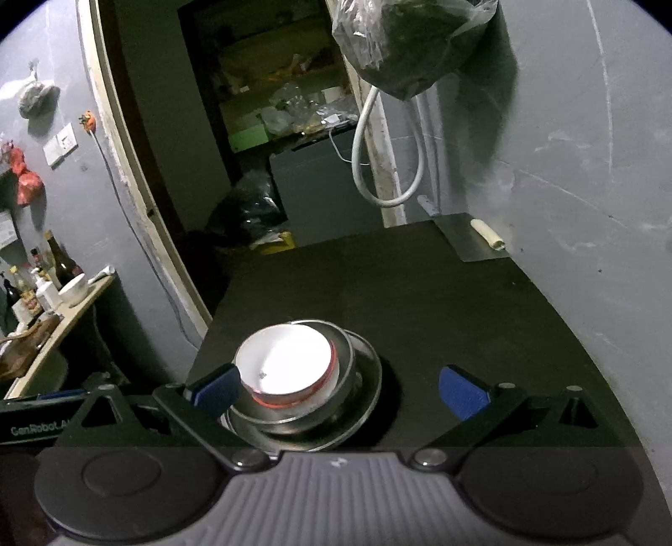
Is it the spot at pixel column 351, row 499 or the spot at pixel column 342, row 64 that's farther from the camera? That would be the spot at pixel column 342, row 64.
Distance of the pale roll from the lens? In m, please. Depth: 0.455 meters.
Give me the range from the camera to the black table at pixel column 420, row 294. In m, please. 0.403 meters or so.
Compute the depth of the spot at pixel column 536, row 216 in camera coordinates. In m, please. It's about 0.318 meters away.
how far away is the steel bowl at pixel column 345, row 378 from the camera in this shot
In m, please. 0.245 meters from the camera.
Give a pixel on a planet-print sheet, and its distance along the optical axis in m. I can't see the planet-print sheet here.
